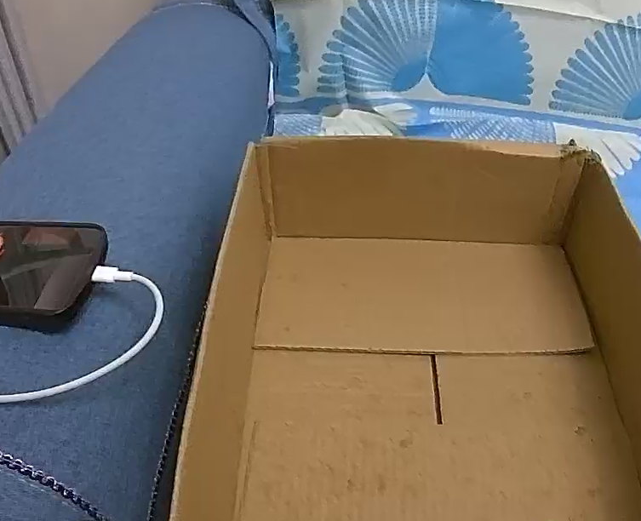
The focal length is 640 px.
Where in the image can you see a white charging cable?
[69,386]

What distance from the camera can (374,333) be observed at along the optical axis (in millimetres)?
477

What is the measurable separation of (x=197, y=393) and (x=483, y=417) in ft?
0.673

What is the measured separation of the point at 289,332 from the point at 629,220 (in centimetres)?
26.7

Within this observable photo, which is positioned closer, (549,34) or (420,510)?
(420,510)

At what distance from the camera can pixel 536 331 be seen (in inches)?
18.59

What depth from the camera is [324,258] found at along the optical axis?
1.779ft

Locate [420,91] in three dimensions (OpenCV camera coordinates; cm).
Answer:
(12.2, -21.4, 76.7)

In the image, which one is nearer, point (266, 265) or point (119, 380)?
point (119, 380)

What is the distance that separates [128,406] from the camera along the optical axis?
0.334 m

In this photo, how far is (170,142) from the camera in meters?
0.494

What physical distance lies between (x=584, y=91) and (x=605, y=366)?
0.436 meters

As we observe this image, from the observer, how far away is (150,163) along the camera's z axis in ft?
1.523

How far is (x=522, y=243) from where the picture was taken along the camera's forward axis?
0.551 meters

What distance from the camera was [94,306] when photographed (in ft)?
1.123

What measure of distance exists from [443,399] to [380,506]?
0.098m

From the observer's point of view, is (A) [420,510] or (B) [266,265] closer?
(A) [420,510]

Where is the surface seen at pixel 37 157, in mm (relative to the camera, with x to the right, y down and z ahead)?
(-218, -87, 456)
